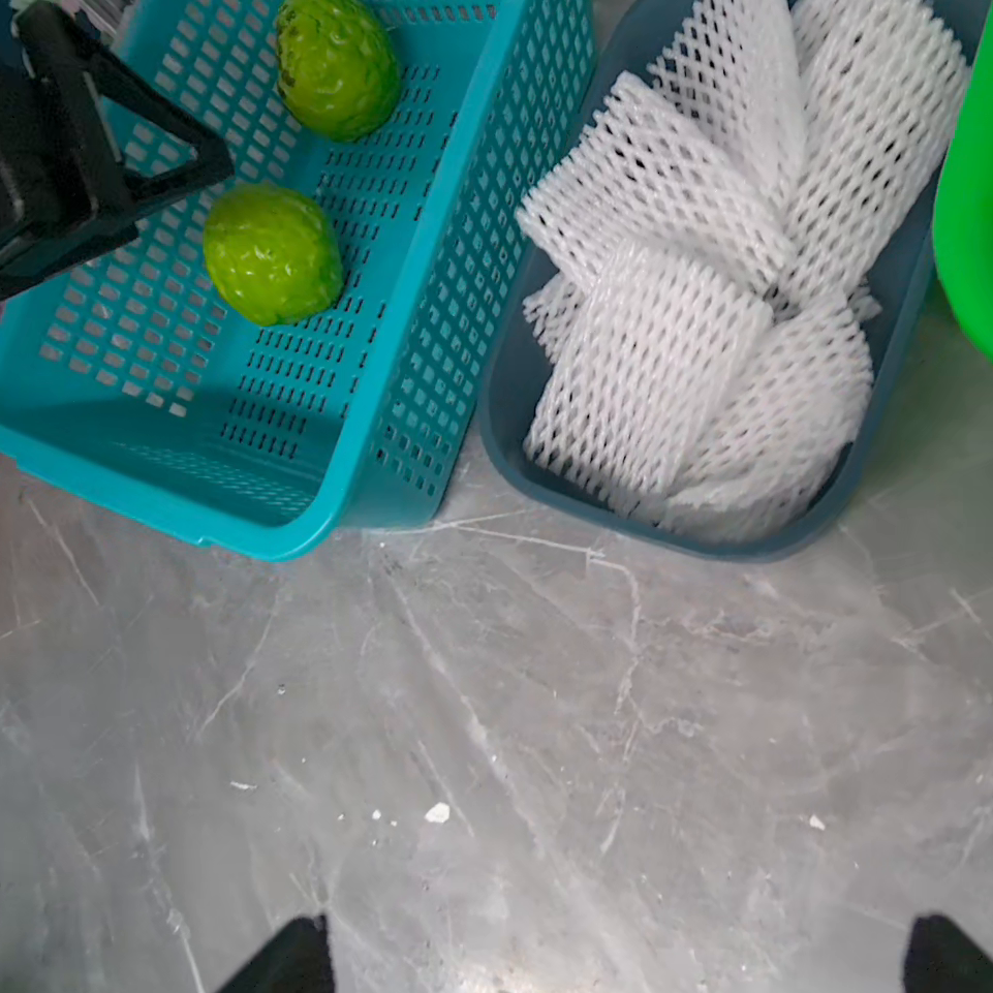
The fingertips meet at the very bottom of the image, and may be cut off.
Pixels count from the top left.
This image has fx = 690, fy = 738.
Q1. Find how much the dark blue tray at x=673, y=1 is above or below the end effector axis, per the wrist camera.
A1. 0.159 m up

Q2. Left or right: where is the dark blue tray relative to the jaws?
A2. Right

